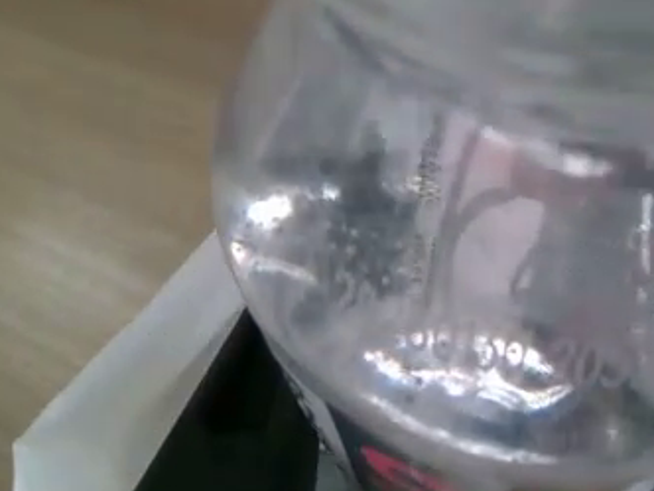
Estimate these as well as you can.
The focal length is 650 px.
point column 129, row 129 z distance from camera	0.446 m
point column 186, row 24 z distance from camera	0.507 m
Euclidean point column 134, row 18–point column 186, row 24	0.047 m
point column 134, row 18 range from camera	0.527 m
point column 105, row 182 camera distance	0.419 m
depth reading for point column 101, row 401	0.267 m
